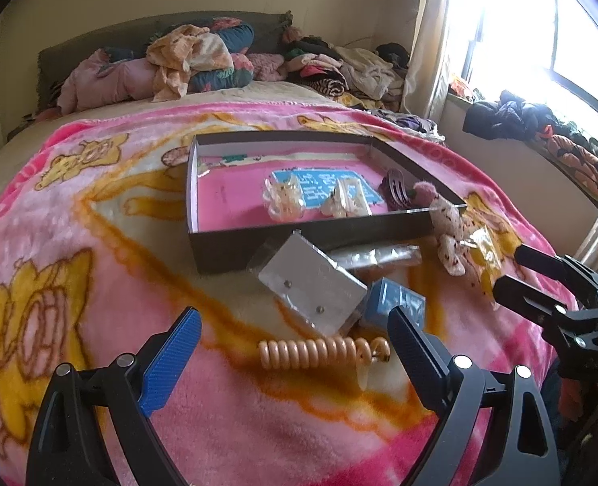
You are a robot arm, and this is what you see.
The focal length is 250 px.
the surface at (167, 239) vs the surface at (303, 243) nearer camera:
The surface at (303, 243)
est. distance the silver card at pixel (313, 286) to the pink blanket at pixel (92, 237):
20.4cm
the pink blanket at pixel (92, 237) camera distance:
17.2cm
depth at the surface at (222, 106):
58.1cm
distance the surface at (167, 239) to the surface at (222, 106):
54.3cm
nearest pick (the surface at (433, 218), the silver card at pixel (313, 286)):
The silver card at pixel (313, 286)
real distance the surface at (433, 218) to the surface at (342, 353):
15.5cm
